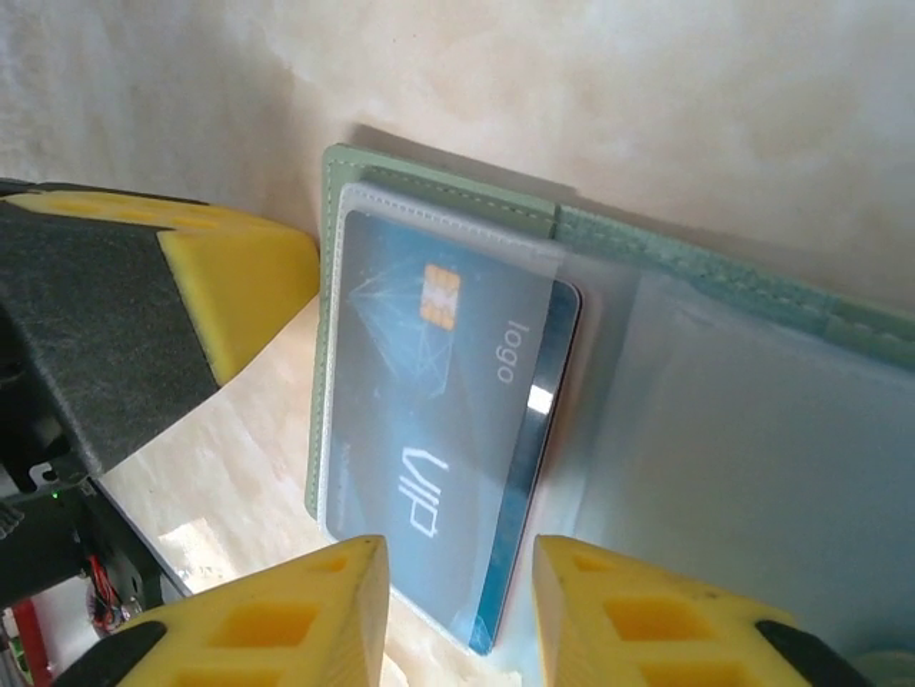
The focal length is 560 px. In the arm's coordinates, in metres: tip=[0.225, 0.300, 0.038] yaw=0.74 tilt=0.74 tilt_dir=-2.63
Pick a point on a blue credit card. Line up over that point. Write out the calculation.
Blue credit card: pixel (429, 415)
Where the gripper would land: (526, 513)
Error right in the image ~ -0.023 m
Error up in the image ~ 0.015 m
Image right, in the arm's axes = (cos(yaw), sin(yaw)) = (cos(0.74), sin(0.74)) = (0.738, 0.674)
Image up, in the arm's axes = (-sin(yaw), cos(yaw)) = (-0.674, 0.738)
Move = error right * image right + error up * image up = -0.023 * (0.738, 0.674) + 0.015 * (-0.674, 0.738) = (-0.027, -0.004) m
Goal = tip + move = (0.225, 0.300) + (-0.027, -0.004) = (0.198, 0.296) m
Length of the move = sqrt((-0.027)**2 + (-0.004)**2) = 0.027 m
Lined up before the move (within 0.02 m)? 0.027 >= 0.02, so no
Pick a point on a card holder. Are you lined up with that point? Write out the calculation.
Card holder: pixel (429, 183)
Where the gripper would land: (526, 513)
Error right in the image ~ -0.030 m
Error up in the image ~ 0.060 m
Image right, in the arm's axes = (cos(yaw), sin(yaw)) = (cos(0.74), sin(0.74)) = (0.738, 0.674)
Image up, in the arm's axes = (-sin(yaw), cos(yaw)) = (-0.674, 0.738)
Move = error right * image right + error up * image up = -0.030 * (0.738, 0.674) + 0.060 * (-0.674, 0.738) = (-0.063, 0.024) m
Goal = tip + move = (0.225, 0.300) + (-0.063, 0.024) = (0.162, 0.324) m
Length of the move = sqrt((-0.063)**2 + 0.024**2) = 0.067 m
Lined up (within 0.02 m)? 0.067 >= 0.02, so no
